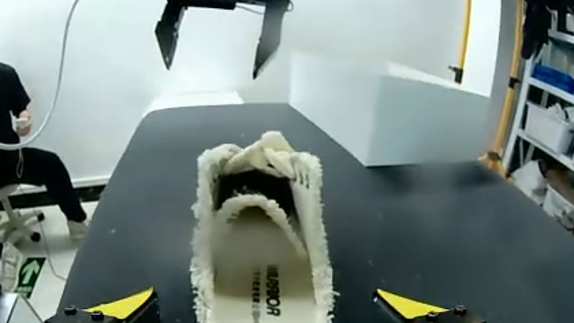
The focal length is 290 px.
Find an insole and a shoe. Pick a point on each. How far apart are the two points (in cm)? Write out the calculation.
Insole: at (264, 314), depth ~ 15.7 cm
Shoe: at (261, 274), depth ~ 18.2 cm
Difference across the image ~ 1.8 cm
Depth difference = 18.2 - 15.7 = 2.5 cm
Distance = sqrt(difference across the image**2 + depth difference**2) = sqrt(1.8**2 + 2.5**2) = 3.1 cm
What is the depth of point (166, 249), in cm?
24.8
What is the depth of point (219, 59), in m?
1.438
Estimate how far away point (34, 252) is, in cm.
116.8
